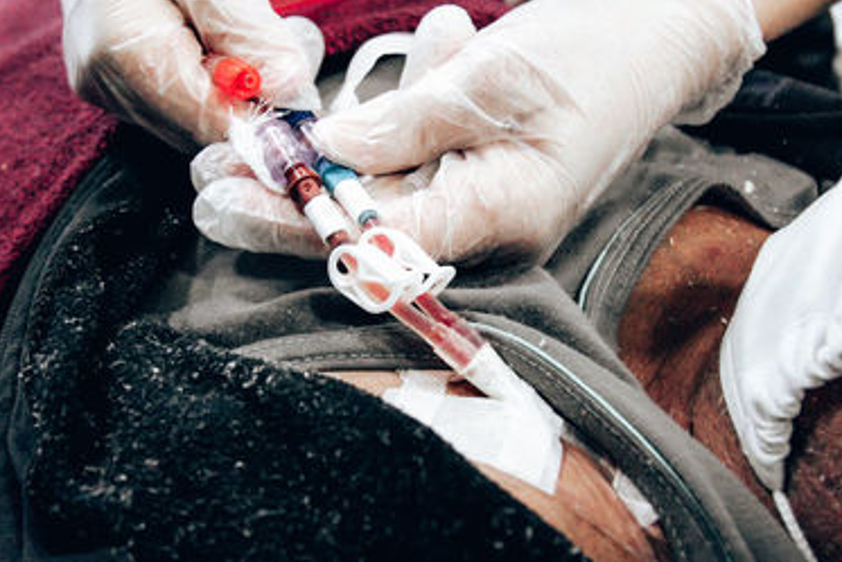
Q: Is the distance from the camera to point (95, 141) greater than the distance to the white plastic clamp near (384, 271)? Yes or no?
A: yes
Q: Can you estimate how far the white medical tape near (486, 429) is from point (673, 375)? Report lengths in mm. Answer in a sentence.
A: I'd say 110 mm.
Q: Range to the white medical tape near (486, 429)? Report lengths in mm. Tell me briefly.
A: Approximately 218 mm.
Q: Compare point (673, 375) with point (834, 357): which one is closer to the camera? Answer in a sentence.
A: Pretty sure it's point (834, 357).
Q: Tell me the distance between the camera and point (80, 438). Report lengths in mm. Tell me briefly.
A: Around 224 mm.
